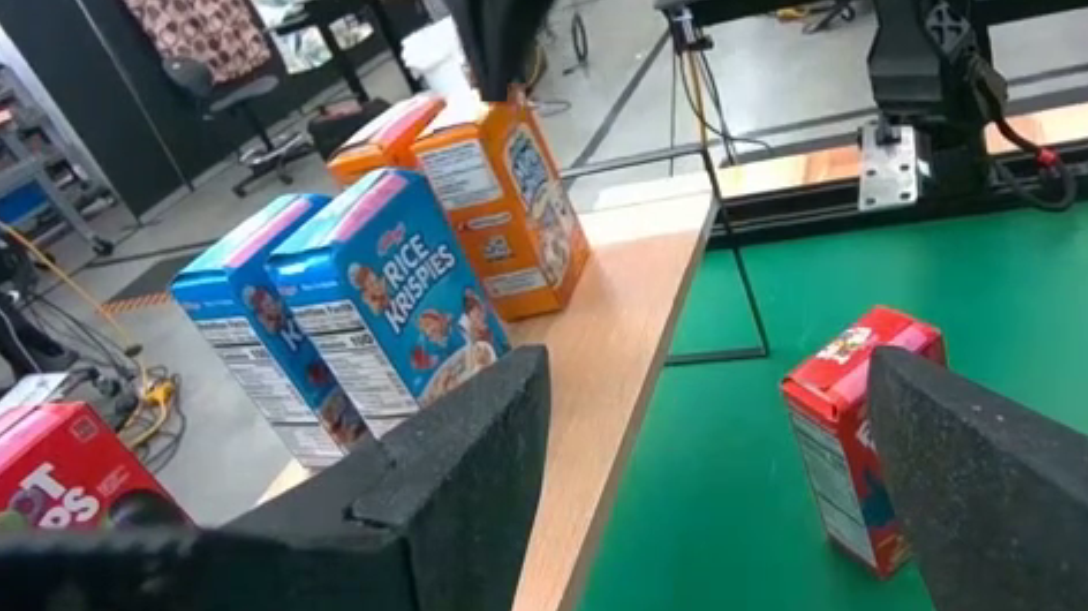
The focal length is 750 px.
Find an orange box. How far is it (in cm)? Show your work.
Position in the image: (485, 162)
Endpoints: (466, 121), (563, 304)
Apparent size = sqrt((563 - 466)^2 + (304 - 121)^2) = 207 px
Real size: about 12.0 cm
Depth = focal length * real size / apparent size = 750 * 12.0 / 207 = 43.5 cm
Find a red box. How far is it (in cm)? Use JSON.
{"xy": [824, 388], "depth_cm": 34.5}
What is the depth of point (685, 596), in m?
0.424
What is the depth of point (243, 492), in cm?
207.9
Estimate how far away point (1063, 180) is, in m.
0.603
